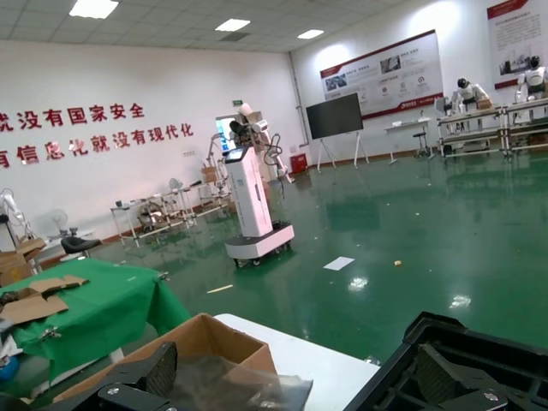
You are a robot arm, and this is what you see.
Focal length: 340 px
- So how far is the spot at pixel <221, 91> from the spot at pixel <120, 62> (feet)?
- 7.4 ft
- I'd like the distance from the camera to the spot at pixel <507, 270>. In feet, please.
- 7.5 ft
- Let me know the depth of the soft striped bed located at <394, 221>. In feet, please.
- can't see any soft striped bed
